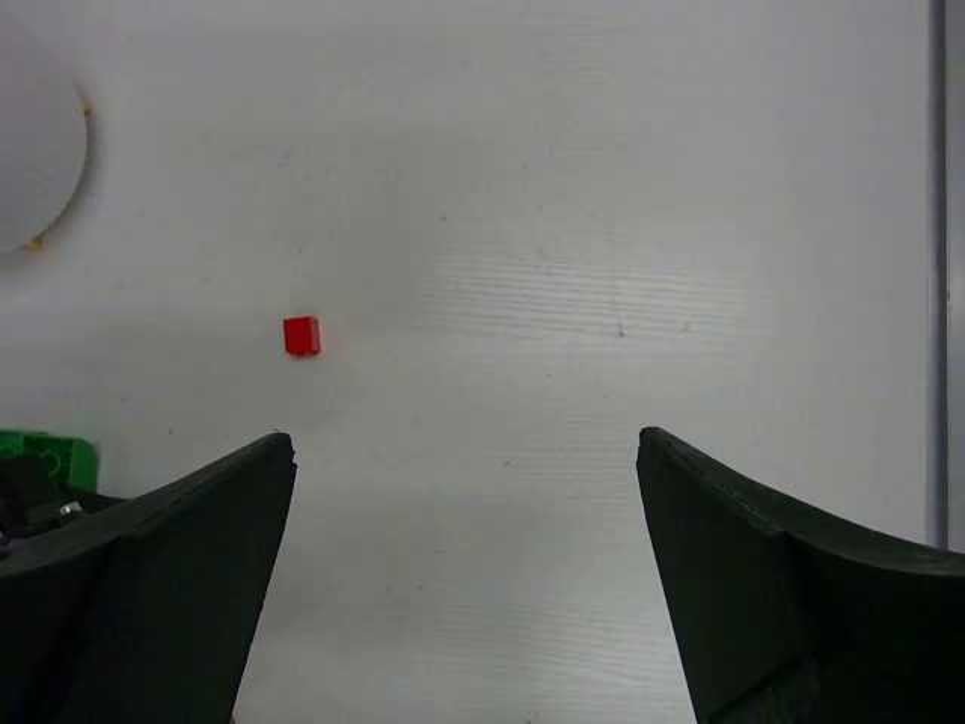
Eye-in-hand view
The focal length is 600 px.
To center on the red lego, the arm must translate left.
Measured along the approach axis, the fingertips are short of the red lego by fifteen centimetres.
